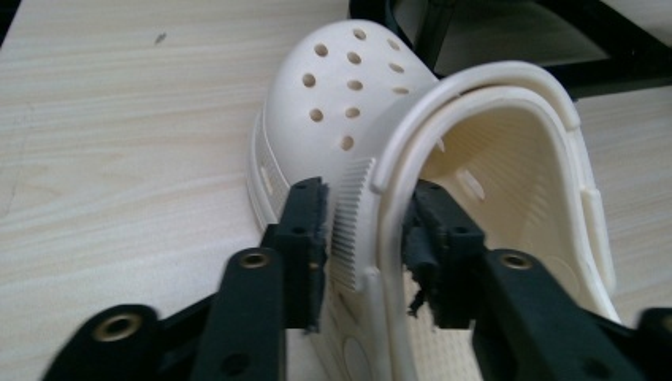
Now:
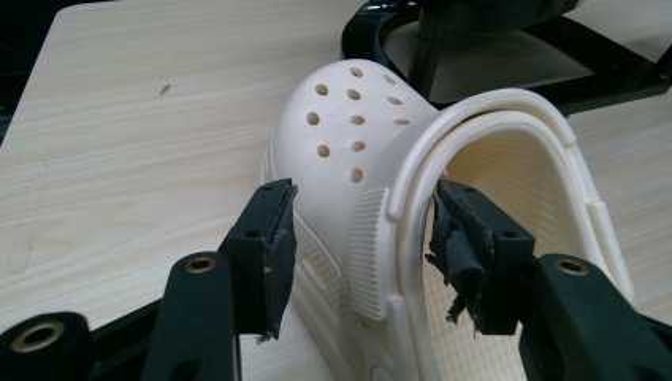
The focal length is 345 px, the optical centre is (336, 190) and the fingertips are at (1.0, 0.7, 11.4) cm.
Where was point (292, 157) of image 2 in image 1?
[284, 120]
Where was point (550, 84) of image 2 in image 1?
[564, 65]
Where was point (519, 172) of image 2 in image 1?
[514, 153]
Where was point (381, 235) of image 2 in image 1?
[363, 206]
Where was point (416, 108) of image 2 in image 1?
[417, 77]
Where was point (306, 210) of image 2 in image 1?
[293, 175]
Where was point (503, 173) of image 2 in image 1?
[500, 153]
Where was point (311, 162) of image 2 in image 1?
[303, 126]
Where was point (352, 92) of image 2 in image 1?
[353, 56]
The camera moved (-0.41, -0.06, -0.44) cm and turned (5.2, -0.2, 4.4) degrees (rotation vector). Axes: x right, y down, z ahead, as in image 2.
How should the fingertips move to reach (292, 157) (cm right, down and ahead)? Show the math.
Same point in image 1: (284, 120)
Lens distortion: small
With the camera's turn undone = (284, 120) rotated by (-5.2, 0.2, -4.4) degrees = (282, 156)
Shift in x = 282 − 292 = -10 px
Pixels from centre = 282 − 336 = -54 px
Depth = (focal length × move right − pixels from centre × move ahead) ÷ shift = (345 × (-0.41) − (-54) × (-0.44)) ÷ (-10) = (-141.45 − 23.76) ÷ (-10) = -165.21 ÷ (-10) = 16.5 cm
Right of the camera = (x − centre x) × depth ÷ focal length = (292 − 336) × 16.5 ÷ 345 = -2.1 cm
Down from the camera = (y − centre y) × depth ÷ focal length = (157 − 190) × 16.5 ÷ 345 = -1.6 cm
Offset = (right, down, depth) − fingertips = (-2.1, -1.6, 16.5) − (1.0, 0.7, 11.4) = (-3.1, -2.3, 5.1) cm
Between the fingers? no
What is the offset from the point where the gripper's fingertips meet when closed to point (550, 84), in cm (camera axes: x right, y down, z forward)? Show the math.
Same point in image 1: (564, 65)
Lens distortion: small
With the camera's turn undone = (564, 65) rotated by (-5.2, 0.2, -4.4) degrees = (550, 83)
Shift in y = 83 − 84 = -1 px, too small to triangulate
Estimated depth ≈ 28.9 cm
Right of the camera ≈ 18.2 cm
Down from the camera ≈ -9.0 cm
Offset = (right, down, depth) − fingertips = (18.2, -9.0, 28.9) − (1.0, 0.7, 11.4) = (17.2, -9.7, 17.5) cm
Between the fingers? no
